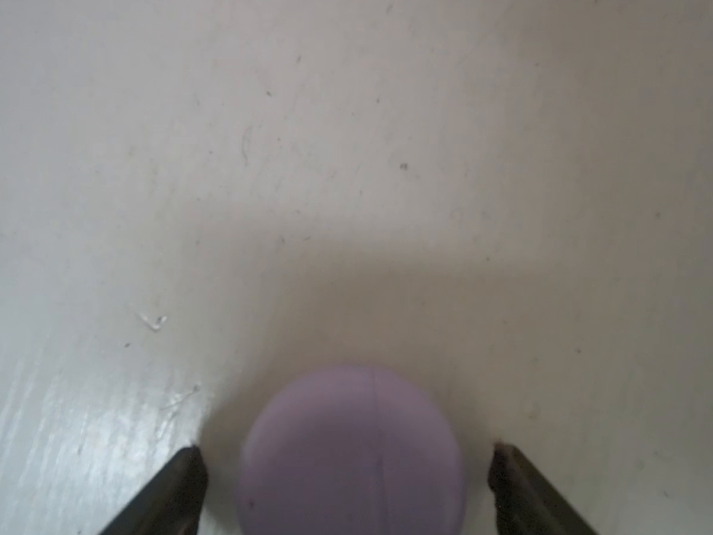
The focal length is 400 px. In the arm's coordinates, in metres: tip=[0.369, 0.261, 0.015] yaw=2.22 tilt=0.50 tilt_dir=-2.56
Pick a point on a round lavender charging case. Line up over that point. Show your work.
Round lavender charging case: pixel (349, 489)
Spot straight below the gripper: (343, 470)
Gap right in the picture: about 0.000 m
Gap up in the picture: about 0.004 m
Picture right, in the arm's axes = (cos(yaw), sin(yaw)) = (cos(2.22), sin(2.22)) = (-0.605, 0.797)
Picture up, in the arm's axes = (-sin(yaw), cos(yaw)) = (-0.797, -0.605)
Move = gap right * picture right + gap up * picture up = 0.000 * (-0.605, 0.797) + 0.004 * (-0.797, -0.605) = (-0.003, -0.002) m
New position = tip + move = (0.369, 0.261) + (-0.003, -0.002) = (0.366, 0.259) m
Length of the move = sqrt((-0.003)^2 + (-0.002)^2) = 0.004 m
Already lined up (within 0.02 m)? 0.004 < 0.02, so yes
